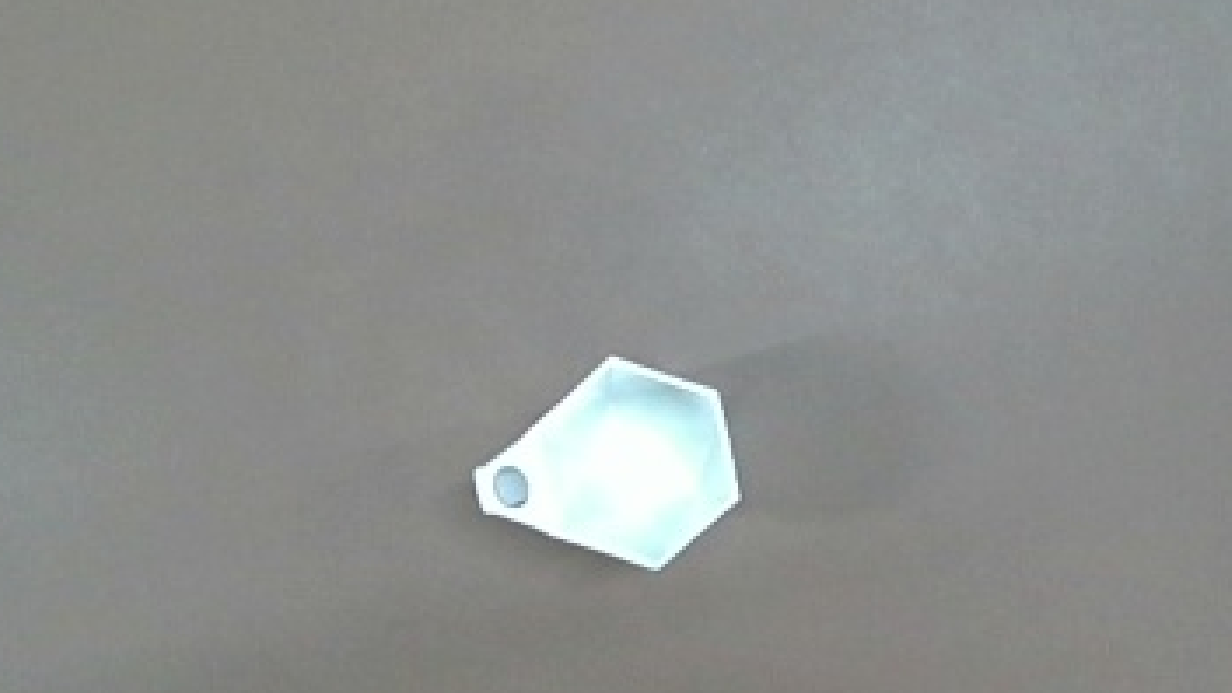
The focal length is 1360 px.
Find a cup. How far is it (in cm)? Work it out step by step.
Position in the image: (624, 467)
Edge pixels: (550, 536), (717, 392)
Size in pixels = sqrt((717 - 550)^2 + (536 - 392)^2) = 221 px
Real size ≈ 10.6 cm
Distance = focal length * real size / size in pixels = 1360 * 10.6 / 221 = 65.2 cm
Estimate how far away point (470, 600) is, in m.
0.658
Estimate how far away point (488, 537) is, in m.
0.655
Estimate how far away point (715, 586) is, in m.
0.654
